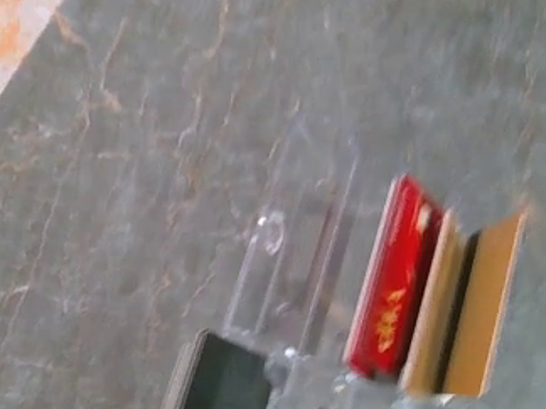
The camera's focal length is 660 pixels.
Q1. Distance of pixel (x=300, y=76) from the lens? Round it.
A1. About 42 centimetres

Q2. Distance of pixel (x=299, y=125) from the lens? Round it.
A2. About 41 centimetres

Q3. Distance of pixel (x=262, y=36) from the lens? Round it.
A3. About 44 centimetres

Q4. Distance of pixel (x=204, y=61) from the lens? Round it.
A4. About 44 centimetres

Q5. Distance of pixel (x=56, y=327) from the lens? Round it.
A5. About 38 centimetres

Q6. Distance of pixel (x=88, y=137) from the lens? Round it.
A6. About 43 centimetres

